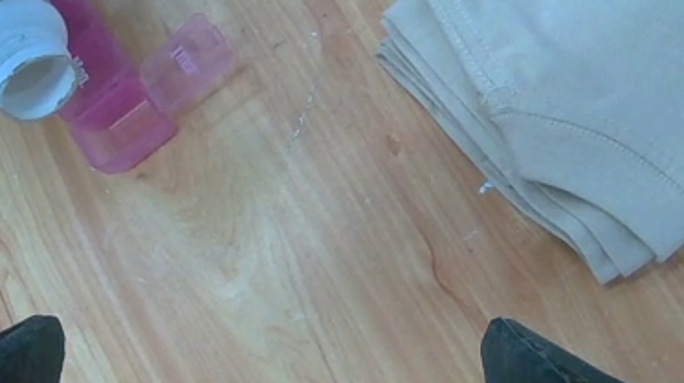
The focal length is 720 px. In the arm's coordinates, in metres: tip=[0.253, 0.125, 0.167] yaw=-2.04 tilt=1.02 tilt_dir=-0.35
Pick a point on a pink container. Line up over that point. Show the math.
Pink container: at (125, 107)
Going straight down, the gripper lands at: (353, 344)
Gap right in the picture ~ -0.104 m
Gap up in the picture ~ 0.108 m
Picture right, in the arm's axes = (cos(yaw), sin(yaw)) = (cos(-2.04), sin(-2.04)) = (-0.452, -0.892)
Picture up, in the arm's axes = (-sin(yaw), cos(yaw)) = (0.892, -0.452)
Move = gap right * picture right + gap up * picture up = -0.104 * (-0.452, -0.892) + 0.108 * (0.892, -0.452) = (0.143, 0.044) m
New position = tip + move = (0.253, 0.125) + (0.143, 0.044) = (0.396, 0.169) m
Length of the move = sqrt(0.143**2 + 0.044**2) = 0.150 m
Already lined up (within 0.02 m)? 0.150 >= 0.02, so no
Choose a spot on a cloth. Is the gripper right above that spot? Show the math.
Cloth: at (666, 6)
Going straight down, the gripper lands at: (353, 344)
Gap right in the picture ~ 0.123 m
Gap up in the picture ~ 0.125 m
Picture right, in the arm's axes = (cos(yaw), sin(yaw)) = (cos(-2.04), sin(-2.04)) = (-0.452, -0.892)
Picture up, in the arm's axes = (-sin(yaw), cos(yaw)) = (0.892, -0.452)
Move = gap right * picture right + gap up * picture up = 0.123 * (-0.452, -0.892) + 0.125 * (0.892, -0.452) = (0.056, -0.166) m
New position = tip + move = (0.253, 0.125) + (0.056, -0.166) = (0.309, -0.041) m
Length of the move = sqrt(0.056**2 + (-0.166)**2) = 0.175 m
Lined up (within 0.02 m)? 0.175 >= 0.02, so no
